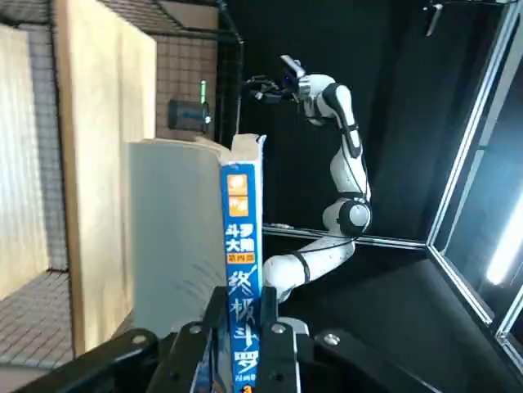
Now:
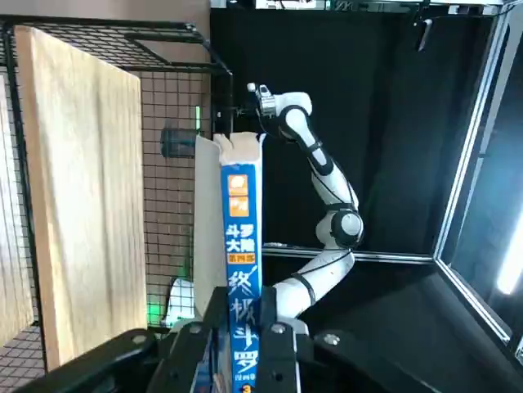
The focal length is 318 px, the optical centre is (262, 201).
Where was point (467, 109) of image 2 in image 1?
[471, 97]
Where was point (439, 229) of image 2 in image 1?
[433, 217]
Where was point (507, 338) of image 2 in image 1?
[490, 321]
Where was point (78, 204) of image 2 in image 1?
[101, 156]
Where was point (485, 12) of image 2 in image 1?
[497, 0]
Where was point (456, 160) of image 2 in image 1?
[456, 149]
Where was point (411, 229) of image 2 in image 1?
[407, 215]
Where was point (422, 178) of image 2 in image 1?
[420, 165]
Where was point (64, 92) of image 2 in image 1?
[94, 52]
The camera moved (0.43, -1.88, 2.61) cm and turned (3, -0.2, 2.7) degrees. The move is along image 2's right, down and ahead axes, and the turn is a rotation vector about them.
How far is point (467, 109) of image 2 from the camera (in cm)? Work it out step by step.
Match in image 1: (471, 97)
Lens distortion: small
With the camera's turn undone = (471, 97) rotated by (-3, 0.2, -2.7) degrees = (464, 105)
Disparity in y = 105 - 109 = -4 px, too small to triangulate
Depth by eye ≈ 133.0 cm
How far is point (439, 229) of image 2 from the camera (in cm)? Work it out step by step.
Match in image 1: (433, 217)
Lens distortion: small
With the camera's turn undone = (433, 217) rotated by (-3, 0.2, -2.7) degrees = (436, 226)
Disparity in x = 436 - 439 = -3 px, too small to triangulate
Depth by eye ≈ 150.0 cm
